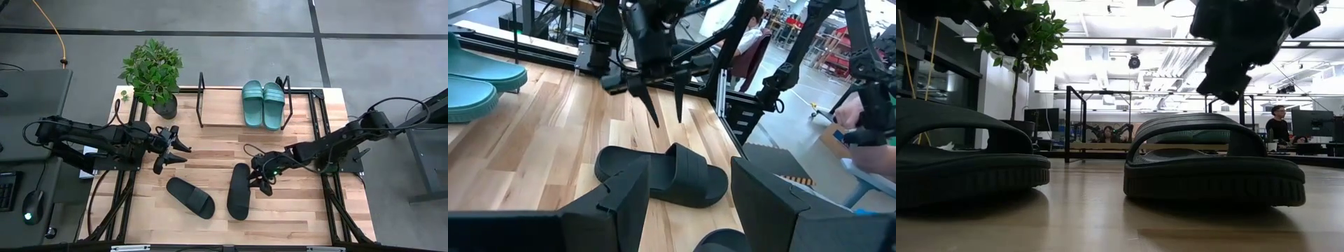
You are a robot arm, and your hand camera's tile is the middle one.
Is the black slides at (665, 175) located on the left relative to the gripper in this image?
yes
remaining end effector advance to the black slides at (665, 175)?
Estimated 25.5 cm.
